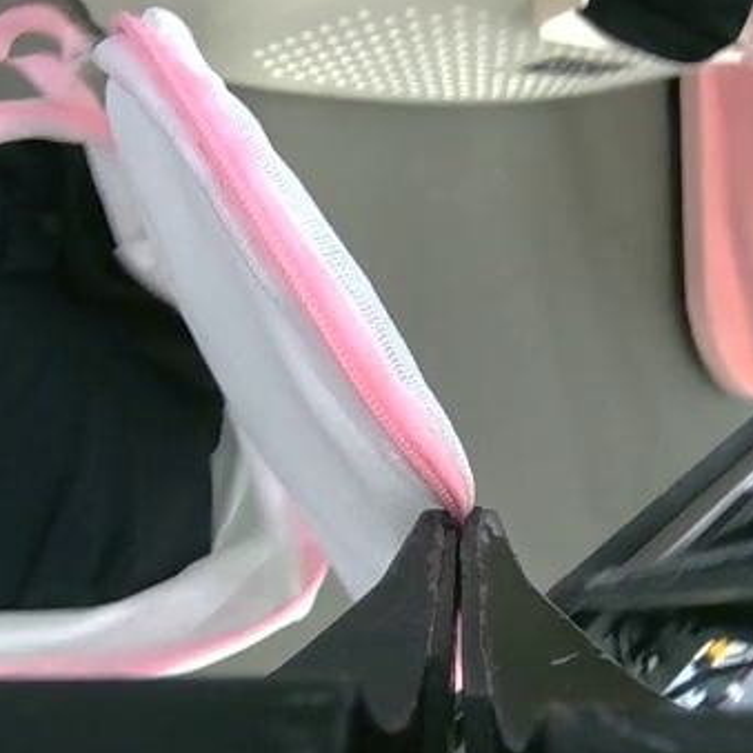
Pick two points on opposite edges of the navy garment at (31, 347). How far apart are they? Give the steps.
Actual size ≈ 11.9 cm
Opposite edges: (0, 148), (72, 604)
Size in pixels = √((72 - 0)² + (604 - 148)²) = 462 px
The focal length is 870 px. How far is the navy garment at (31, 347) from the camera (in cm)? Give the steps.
Depth = focal length · actual size / size in pixels = 870 · 11.9 / 462 = 22.4 cm
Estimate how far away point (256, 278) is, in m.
0.148
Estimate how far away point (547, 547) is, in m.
0.524
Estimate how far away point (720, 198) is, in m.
0.584
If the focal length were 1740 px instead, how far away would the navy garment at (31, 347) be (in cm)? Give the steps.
Depth = focal length · actual size / size in pixels = 1740 · 11.9 / 462 = 44.8 cm
